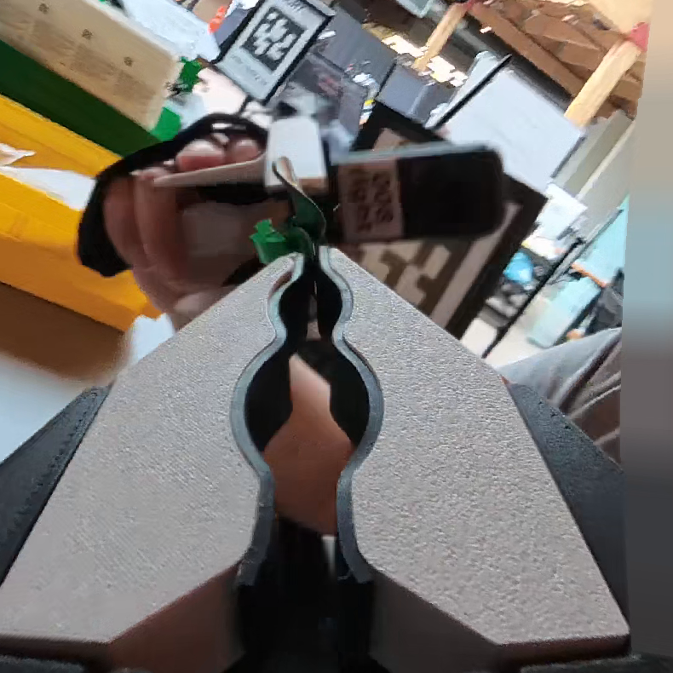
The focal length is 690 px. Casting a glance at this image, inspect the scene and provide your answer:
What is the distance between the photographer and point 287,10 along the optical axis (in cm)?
185.6

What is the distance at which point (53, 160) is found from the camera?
75.3 cm

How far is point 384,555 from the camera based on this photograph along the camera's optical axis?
0.073 m

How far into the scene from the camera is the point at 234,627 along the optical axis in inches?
2.86

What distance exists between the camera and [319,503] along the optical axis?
0.536 metres

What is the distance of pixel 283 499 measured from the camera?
0.536m

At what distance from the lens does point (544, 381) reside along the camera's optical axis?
506 millimetres

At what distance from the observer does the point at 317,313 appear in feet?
0.431

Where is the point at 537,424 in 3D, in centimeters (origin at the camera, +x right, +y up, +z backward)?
(2.6, -1.1, -9.0)

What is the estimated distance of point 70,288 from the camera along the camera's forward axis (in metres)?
0.633
